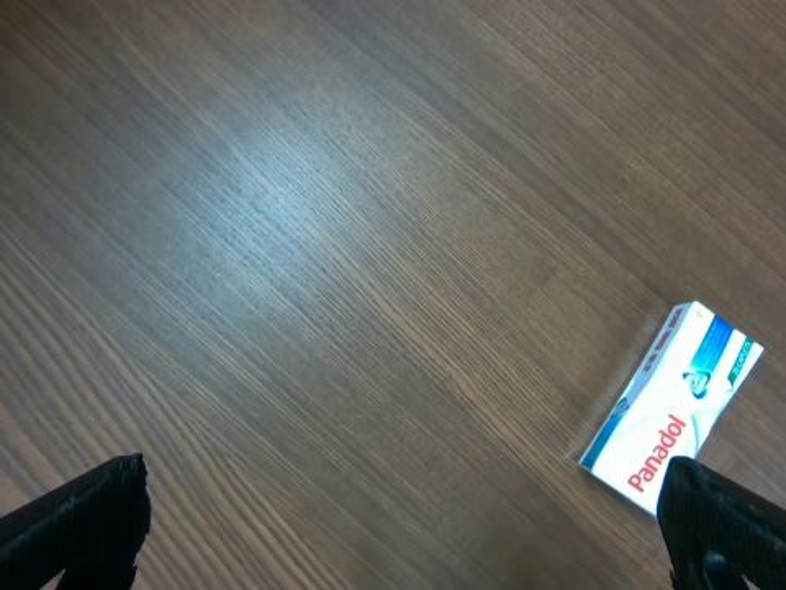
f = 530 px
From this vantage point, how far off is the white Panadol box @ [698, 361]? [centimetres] 30.9 centimetres
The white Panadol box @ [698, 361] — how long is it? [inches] 4.7 inches
